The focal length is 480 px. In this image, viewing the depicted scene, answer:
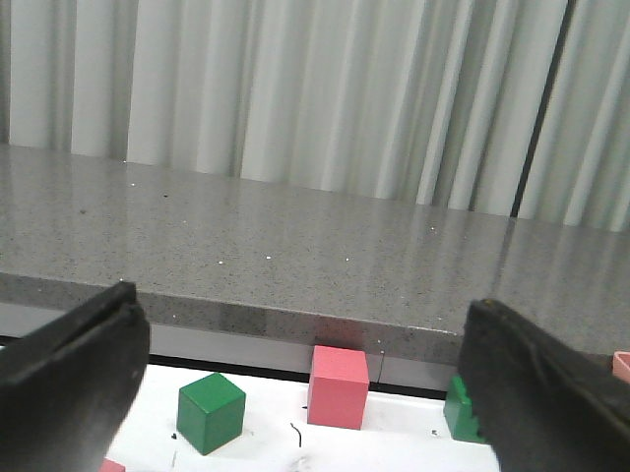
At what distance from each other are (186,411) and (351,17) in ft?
2.820

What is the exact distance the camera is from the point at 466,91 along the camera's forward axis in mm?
1137

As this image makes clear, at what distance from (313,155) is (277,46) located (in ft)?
0.861

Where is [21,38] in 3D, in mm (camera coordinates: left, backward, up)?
(656, -1083, 391)

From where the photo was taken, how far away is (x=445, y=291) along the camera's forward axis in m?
0.681

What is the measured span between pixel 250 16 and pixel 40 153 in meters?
0.569

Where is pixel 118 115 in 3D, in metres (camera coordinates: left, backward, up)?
(0.474, -1.168, 0.237)

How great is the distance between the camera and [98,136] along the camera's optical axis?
3.780 ft

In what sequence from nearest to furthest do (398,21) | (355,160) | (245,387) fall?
1. (245,387)
2. (398,21)
3. (355,160)

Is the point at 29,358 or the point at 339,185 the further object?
the point at 339,185

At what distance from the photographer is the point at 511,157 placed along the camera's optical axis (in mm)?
1153

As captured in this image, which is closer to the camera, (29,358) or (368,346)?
(29,358)

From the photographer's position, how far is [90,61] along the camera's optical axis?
109.9 centimetres

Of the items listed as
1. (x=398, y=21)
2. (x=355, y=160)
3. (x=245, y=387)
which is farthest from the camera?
(x=355, y=160)

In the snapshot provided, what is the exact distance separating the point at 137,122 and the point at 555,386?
116.9 centimetres

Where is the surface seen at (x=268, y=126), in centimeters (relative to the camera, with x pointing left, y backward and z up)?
(11.0, -112.0, 20.4)

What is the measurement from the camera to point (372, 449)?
0.503 meters

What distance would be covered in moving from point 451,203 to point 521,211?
0.174 m

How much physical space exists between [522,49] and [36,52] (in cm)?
109.7

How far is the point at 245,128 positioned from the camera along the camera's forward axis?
3.787ft

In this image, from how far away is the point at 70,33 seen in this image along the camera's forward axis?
110.3 centimetres

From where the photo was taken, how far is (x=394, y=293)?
0.650 metres

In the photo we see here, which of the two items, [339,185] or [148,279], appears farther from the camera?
[339,185]
